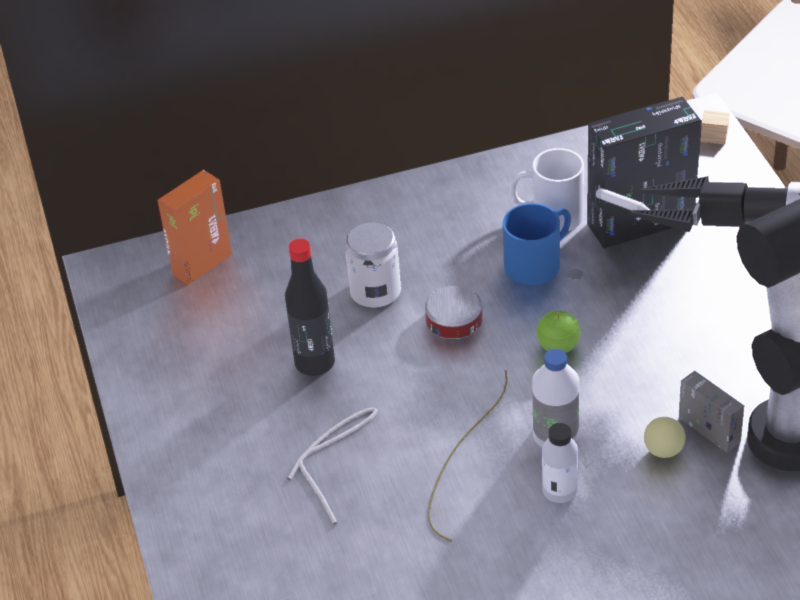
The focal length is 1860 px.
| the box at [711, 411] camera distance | 8.3 ft. |
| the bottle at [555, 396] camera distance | 8.2 ft. |
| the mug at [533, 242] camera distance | 9.1 ft. |
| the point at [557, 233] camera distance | 9.1 ft. |
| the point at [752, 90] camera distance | 12.2 ft. |
